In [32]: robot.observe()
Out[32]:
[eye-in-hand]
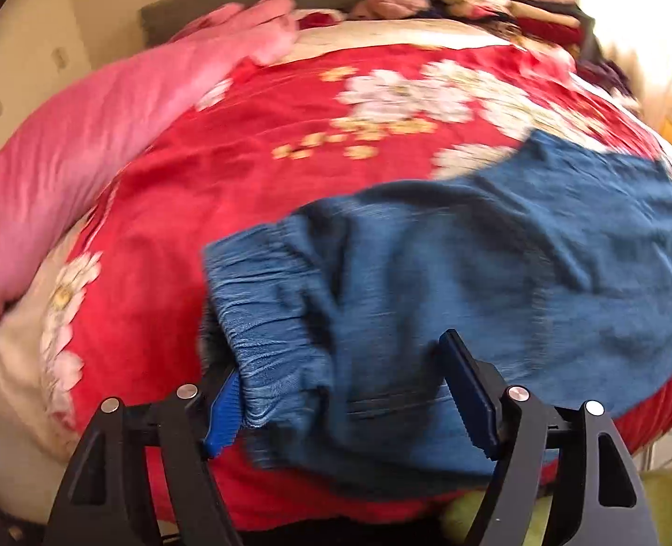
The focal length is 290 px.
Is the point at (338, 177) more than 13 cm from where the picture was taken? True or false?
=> true
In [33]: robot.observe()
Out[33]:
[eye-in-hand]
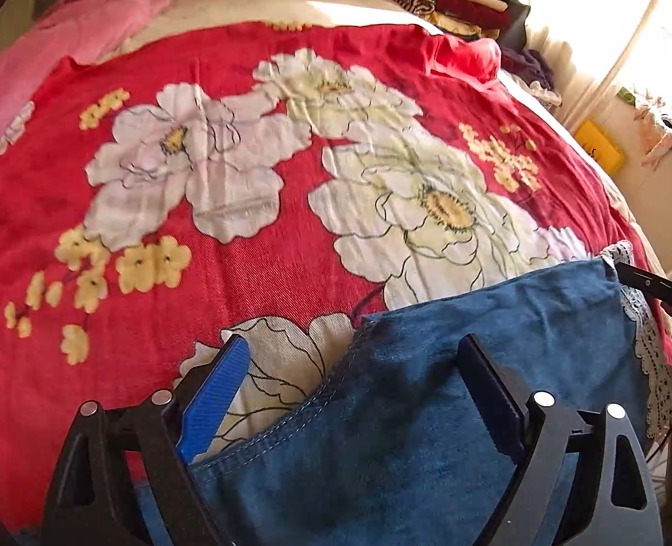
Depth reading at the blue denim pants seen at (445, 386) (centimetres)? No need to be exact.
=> about 11 cm
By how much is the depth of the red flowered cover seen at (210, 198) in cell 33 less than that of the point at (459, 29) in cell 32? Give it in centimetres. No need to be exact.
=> 70 cm
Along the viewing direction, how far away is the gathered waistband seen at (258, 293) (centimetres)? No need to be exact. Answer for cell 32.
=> about 11 cm
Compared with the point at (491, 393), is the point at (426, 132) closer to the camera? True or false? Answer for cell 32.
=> false
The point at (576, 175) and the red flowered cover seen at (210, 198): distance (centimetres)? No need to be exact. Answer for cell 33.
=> about 36 cm
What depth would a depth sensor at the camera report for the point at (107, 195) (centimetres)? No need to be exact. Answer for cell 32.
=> about 27 cm
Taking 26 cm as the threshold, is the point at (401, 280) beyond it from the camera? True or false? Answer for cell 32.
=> false
